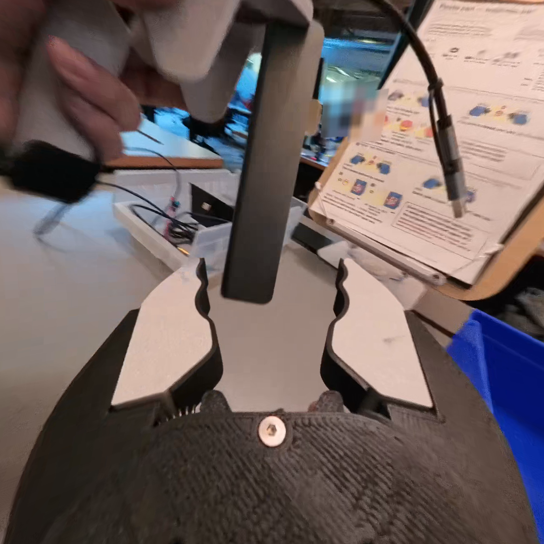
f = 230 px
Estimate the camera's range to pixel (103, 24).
About 10.0 cm from the camera.

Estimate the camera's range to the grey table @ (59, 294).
About 27.8 cm from the camera.

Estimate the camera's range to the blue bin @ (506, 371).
About 30.0 cm from the camera.

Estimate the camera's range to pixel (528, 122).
About 33.3 cm from the camera.

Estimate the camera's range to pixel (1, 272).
About 28.2 cm from the camera.

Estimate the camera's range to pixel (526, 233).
About 32.3 cm from the camera.

